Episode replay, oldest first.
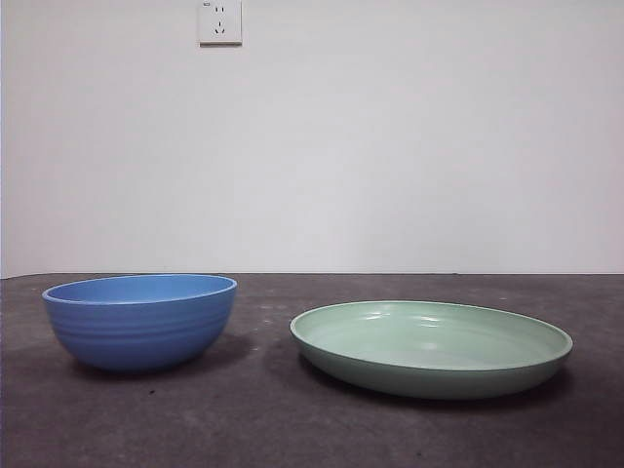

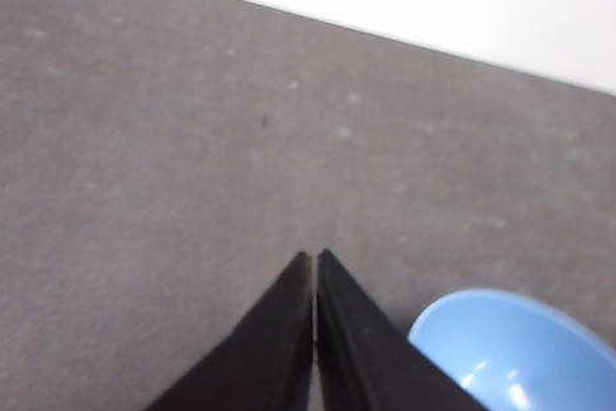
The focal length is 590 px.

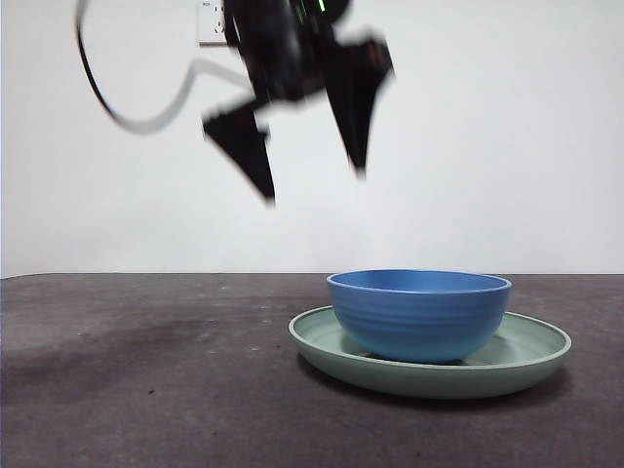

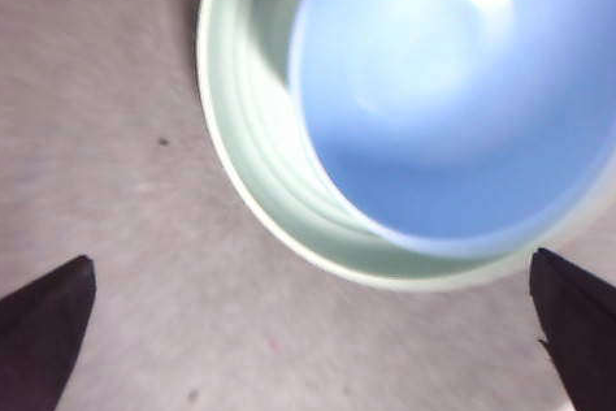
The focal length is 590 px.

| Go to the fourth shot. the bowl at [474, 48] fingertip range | 157 millimetres. |
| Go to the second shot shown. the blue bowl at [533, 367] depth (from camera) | 333 millimetres. |
